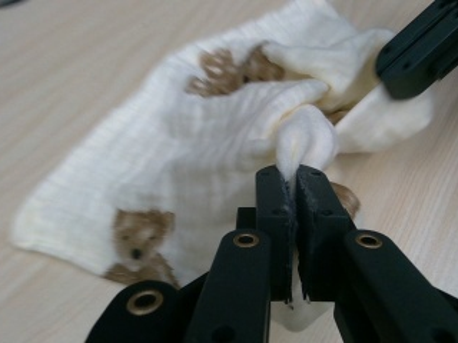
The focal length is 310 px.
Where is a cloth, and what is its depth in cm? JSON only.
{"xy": [135, 219], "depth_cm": 16.7}
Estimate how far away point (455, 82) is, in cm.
22.7
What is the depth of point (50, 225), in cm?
16.3
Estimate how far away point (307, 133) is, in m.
0.11
